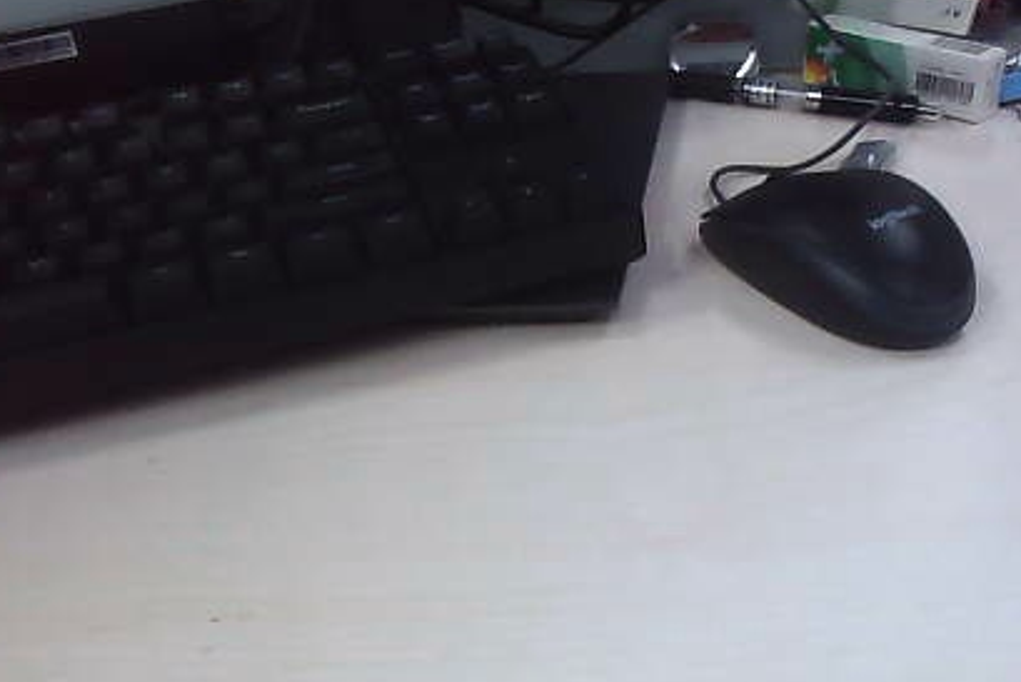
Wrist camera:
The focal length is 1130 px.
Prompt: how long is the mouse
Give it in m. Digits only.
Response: 0.088

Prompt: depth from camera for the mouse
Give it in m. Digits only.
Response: 0.361

